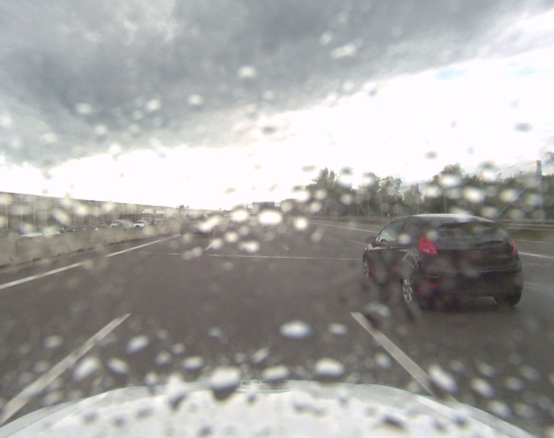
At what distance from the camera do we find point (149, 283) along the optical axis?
10150mm

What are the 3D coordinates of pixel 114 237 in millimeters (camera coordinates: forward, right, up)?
(23733, -8891, -988)

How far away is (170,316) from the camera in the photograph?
22.0 ft

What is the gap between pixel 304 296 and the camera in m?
8.21

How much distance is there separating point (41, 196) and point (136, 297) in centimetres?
7233

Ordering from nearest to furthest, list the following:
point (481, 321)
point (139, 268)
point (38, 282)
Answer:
1. point (481, 321)
2. point (38, 282)
3. point (139, 268)

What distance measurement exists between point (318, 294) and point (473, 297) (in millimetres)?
3402

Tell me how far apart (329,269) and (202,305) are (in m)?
5.30

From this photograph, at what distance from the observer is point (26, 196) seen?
6605cm

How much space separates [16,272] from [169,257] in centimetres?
534

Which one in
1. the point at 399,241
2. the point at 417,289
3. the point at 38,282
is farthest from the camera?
the point at 38,282

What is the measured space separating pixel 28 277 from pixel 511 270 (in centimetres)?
1117

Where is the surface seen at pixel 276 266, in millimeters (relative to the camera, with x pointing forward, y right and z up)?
(12885, -63, -1333)

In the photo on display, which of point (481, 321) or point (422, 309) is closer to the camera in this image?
point (481, 321)

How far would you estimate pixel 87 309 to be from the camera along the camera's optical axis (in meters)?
7.22

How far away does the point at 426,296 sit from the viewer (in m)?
6.43

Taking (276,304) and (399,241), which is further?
(399,241)

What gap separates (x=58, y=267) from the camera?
43.9 ft

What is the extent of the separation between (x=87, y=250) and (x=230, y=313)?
567 inches

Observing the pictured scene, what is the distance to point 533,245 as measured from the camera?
18.9 metres

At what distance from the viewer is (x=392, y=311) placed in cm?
700

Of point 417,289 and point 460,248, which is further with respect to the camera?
point 417,289

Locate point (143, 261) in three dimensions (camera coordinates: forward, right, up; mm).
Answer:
(14866, -4550, -1405)
